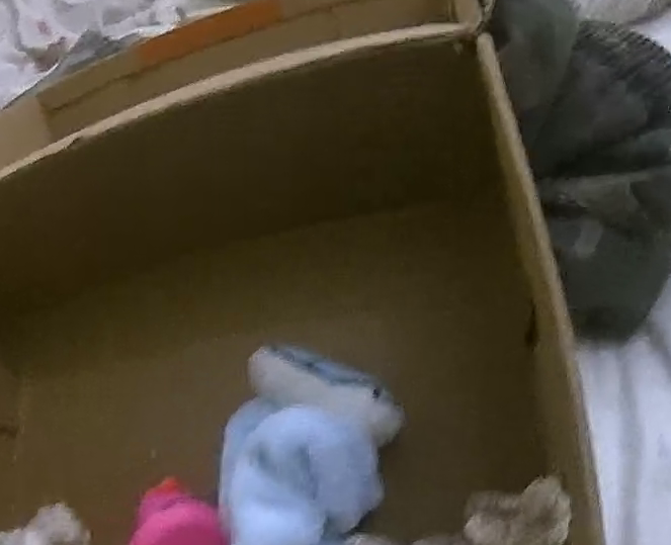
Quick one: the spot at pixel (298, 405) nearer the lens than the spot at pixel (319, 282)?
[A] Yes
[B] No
A
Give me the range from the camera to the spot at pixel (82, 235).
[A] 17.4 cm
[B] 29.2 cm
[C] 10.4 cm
B
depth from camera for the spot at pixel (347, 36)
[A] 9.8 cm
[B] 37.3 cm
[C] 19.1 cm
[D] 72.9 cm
B
